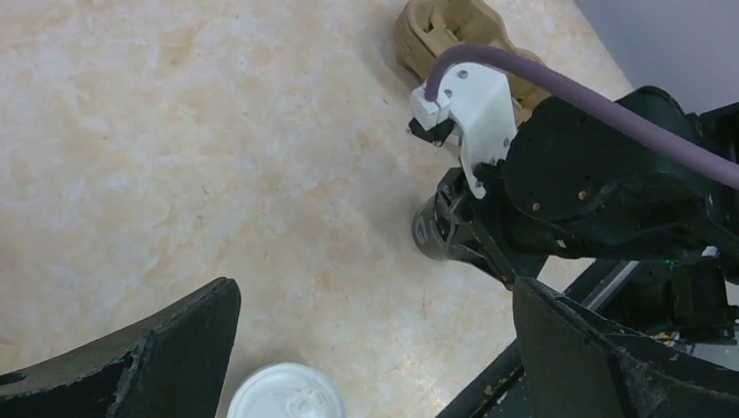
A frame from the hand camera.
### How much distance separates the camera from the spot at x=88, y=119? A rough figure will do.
approximately 0.44 m

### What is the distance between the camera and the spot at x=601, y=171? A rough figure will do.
approximately 0.19 m

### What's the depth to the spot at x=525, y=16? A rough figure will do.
approximately 0.67 m

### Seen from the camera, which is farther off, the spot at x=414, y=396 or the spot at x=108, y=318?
the spot at x=414, y=396

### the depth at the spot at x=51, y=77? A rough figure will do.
approximately 0.44 m

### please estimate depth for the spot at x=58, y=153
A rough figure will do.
approximately 0.42 m

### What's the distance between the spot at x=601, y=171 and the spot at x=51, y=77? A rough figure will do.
approximately 0.46 m

